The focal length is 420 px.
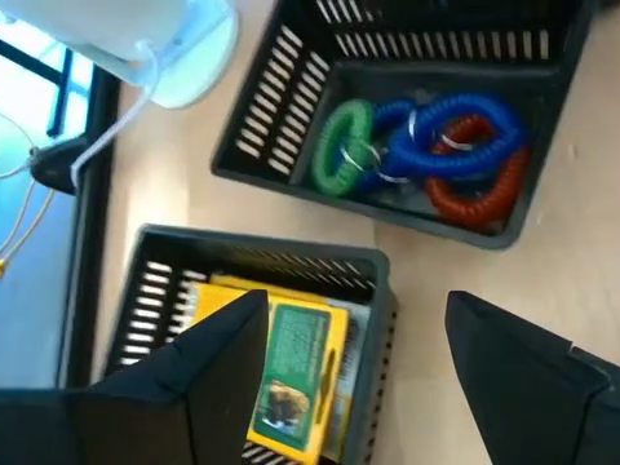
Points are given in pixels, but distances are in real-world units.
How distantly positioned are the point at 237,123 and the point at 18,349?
2.376 metres

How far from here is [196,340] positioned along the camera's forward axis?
7.5cm

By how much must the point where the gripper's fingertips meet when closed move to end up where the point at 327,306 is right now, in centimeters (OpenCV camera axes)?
(-0.4, 1.5, 8.8)

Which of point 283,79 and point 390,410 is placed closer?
point 390,410

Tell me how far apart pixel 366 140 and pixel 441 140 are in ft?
0.120

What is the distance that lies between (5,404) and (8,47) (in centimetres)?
310.2

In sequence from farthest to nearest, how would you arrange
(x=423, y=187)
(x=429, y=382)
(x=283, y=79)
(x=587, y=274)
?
(x=283, y=79)
(x=423, y=187)
(x=429, y=382)
(x=587, y=274)

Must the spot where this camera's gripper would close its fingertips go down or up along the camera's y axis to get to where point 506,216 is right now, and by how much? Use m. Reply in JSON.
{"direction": "up", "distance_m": 0.027}

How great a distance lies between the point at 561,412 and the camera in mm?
62

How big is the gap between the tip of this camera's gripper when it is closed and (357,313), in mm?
89

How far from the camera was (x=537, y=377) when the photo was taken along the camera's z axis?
68mm

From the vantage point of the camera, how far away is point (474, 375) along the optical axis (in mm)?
89

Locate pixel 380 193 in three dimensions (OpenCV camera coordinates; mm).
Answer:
(37, -21, 220)

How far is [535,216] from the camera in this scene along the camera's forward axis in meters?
0.182

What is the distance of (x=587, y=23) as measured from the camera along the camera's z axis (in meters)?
0.138

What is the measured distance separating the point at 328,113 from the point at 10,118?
3.400m

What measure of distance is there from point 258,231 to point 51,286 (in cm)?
218.2

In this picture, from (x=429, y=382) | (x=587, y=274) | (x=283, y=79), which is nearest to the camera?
(x=587, y=274)

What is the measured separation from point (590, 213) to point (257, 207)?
7.18 inches

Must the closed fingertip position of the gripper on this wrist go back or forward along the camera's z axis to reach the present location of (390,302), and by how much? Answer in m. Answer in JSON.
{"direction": "forward", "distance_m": 0.084}

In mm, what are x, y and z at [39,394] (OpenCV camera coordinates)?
(-23, 14, 36)

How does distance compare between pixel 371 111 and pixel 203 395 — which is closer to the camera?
pixel 203 395

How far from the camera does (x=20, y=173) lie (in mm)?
2594

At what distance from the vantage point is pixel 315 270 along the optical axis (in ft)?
0.644

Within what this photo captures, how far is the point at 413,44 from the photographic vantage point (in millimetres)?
221

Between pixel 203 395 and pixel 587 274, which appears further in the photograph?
pixel 587 274

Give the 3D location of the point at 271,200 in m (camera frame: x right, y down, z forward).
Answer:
(-0.024, -0.020, 0.268)
